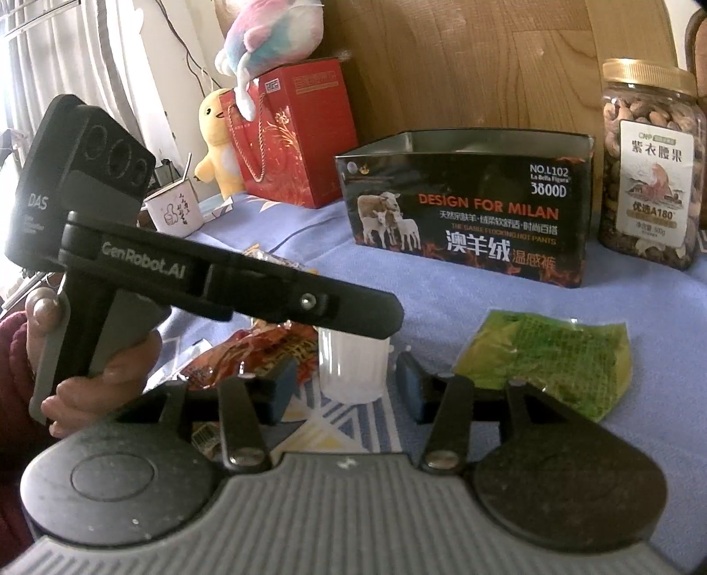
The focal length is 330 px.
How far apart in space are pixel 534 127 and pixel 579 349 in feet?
0.891

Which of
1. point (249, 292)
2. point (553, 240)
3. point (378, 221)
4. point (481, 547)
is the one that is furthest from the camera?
point (378, 221)

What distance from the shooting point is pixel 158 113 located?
0.670 m

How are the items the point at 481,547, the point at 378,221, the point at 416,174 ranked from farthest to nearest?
the point at 378,221
the point at 416,174
the point at 481,547

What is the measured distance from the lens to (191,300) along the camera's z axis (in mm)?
95

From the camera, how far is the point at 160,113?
0.659 metres

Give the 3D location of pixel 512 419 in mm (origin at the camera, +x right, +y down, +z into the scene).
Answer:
(40, 32, 67)

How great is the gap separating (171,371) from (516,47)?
16.99 inches

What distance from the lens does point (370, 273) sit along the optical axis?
10.00 inches

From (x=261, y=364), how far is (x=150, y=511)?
0.466 ft

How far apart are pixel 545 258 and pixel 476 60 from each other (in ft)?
0.830

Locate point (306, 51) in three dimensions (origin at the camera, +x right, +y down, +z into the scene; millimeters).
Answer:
(-51, -311, 358)

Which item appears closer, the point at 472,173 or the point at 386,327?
the point at 386,327

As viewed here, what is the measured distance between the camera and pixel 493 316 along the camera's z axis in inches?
6.87

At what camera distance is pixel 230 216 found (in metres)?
0.484

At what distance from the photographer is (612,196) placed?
0.184m

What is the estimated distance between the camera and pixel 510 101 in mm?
286

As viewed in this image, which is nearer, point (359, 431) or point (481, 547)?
point (481, 547)

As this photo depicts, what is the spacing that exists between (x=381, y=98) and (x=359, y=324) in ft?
1.312

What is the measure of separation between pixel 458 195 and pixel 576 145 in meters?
0.141

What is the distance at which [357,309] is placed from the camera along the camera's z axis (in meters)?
0.117

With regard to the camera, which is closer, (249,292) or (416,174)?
(249,292)

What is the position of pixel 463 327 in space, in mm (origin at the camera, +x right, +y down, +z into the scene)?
(67, 24, 177)
